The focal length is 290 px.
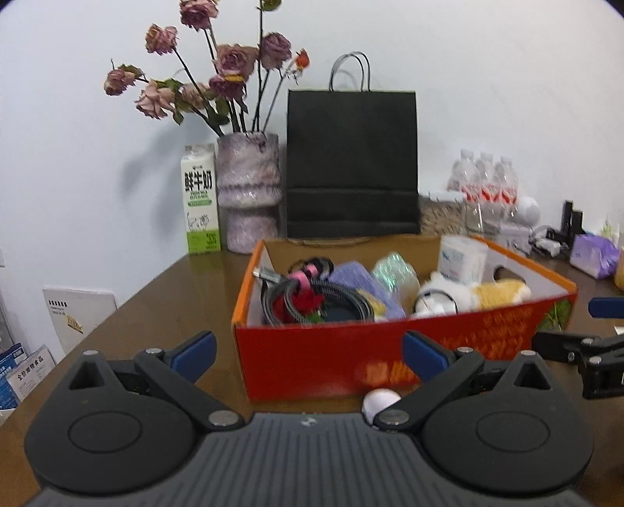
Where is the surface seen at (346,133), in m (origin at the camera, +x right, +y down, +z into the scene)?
(0.069, -0.241, 0.513)

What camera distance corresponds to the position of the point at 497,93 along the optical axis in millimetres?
545

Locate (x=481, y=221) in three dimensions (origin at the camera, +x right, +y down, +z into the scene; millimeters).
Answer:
(369, -86, 544)

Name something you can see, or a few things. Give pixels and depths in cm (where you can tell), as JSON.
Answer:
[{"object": "coiled grey cable", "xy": [312, 296]}, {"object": "black paper bag", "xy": [350, 163], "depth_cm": 52.8}, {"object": "white canister", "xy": [461, 256], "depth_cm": 30.9}, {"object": "small white ball", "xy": [379, 399], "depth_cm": 18.8}, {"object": "milk carton", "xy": [199, 199], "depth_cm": 56.7}, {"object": "purple cloth", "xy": [350, 273], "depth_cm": 37.3}]

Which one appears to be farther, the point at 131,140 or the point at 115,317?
the point at 131,140

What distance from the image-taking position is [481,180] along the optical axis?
23.19 inches

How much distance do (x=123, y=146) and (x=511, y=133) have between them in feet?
3.41

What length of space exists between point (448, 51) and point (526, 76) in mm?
260

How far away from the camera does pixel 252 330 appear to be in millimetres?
177

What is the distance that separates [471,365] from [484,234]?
0.56 meters

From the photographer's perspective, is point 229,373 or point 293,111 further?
point 293,111

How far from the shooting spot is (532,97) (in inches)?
20.96

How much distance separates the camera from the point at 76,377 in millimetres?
64

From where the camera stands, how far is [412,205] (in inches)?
21.16

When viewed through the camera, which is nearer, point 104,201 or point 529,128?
point 529,128

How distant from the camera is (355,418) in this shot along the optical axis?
5.9 cm

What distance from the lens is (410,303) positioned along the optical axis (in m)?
0.31

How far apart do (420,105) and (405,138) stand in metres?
0.17
